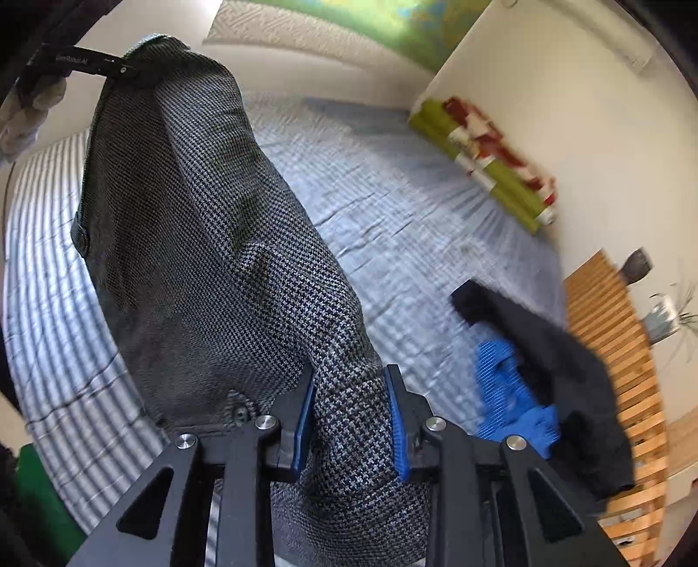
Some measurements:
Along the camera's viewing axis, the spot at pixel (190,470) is 5.4 cm out.
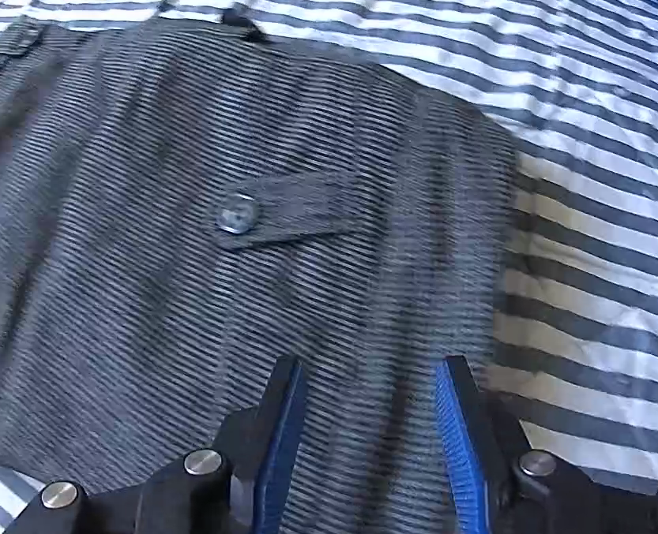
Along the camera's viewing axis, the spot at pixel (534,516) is 6.7 cm out.
